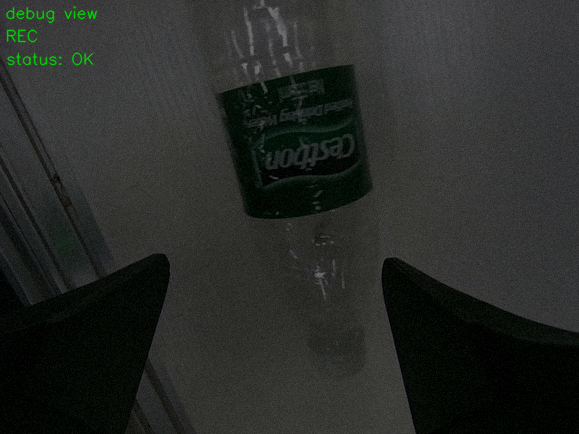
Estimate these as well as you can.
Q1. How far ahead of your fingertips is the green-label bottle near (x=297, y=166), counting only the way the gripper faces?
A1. approximately 0.032 metres

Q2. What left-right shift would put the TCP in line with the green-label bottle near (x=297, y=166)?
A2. 0.010 metres to the right

